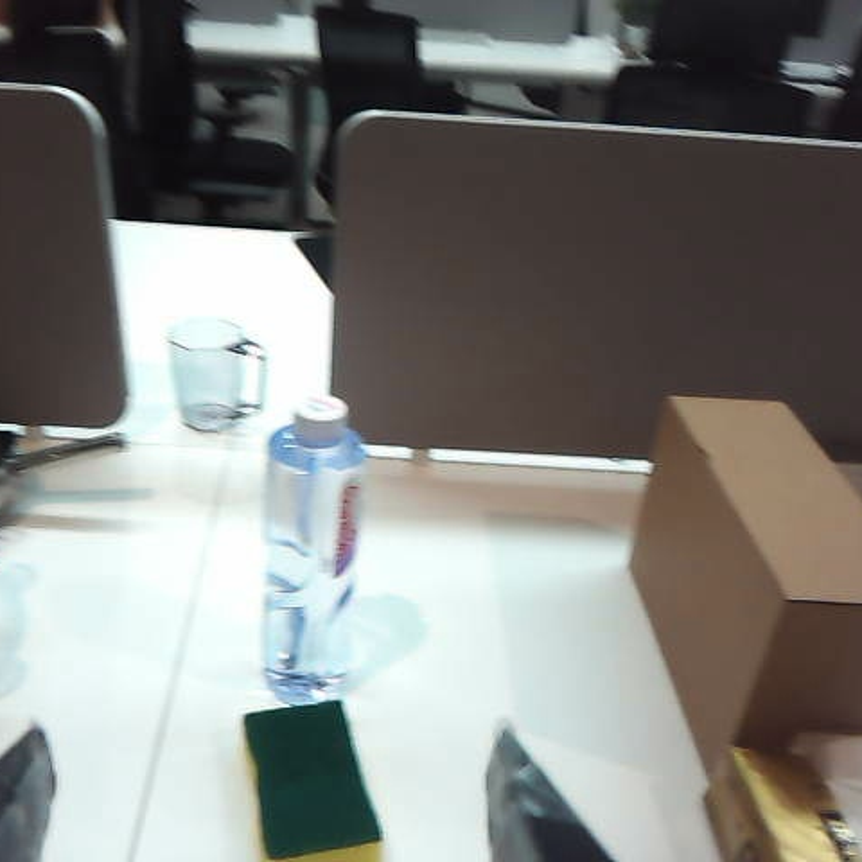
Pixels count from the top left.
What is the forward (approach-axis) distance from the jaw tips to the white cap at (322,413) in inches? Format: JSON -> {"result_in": 14.1}
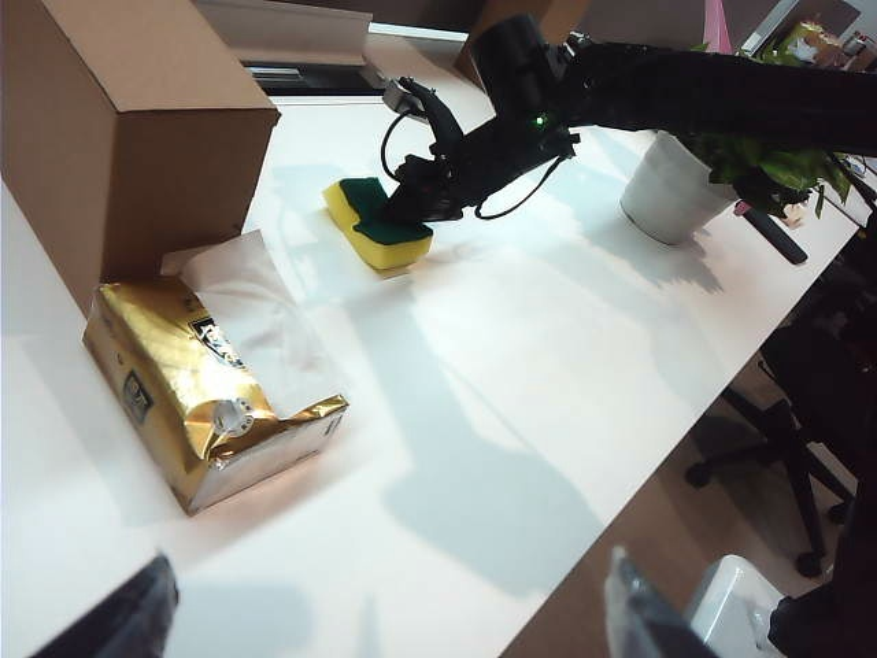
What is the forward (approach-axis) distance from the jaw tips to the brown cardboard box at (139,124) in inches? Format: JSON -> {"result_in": 10.0}
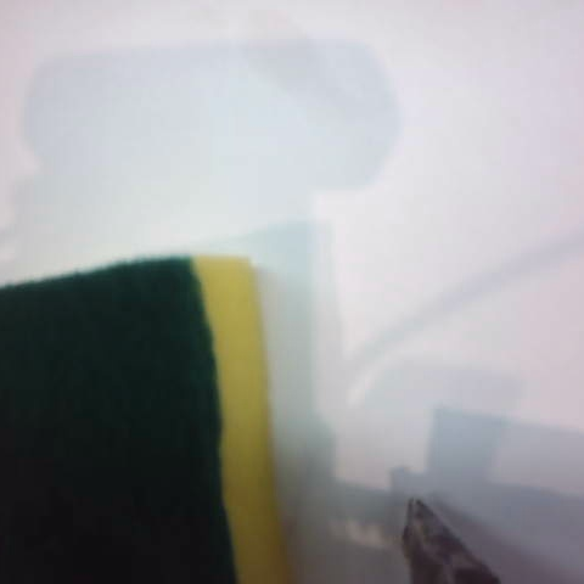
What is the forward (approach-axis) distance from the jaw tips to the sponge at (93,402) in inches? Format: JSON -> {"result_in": 0.6}
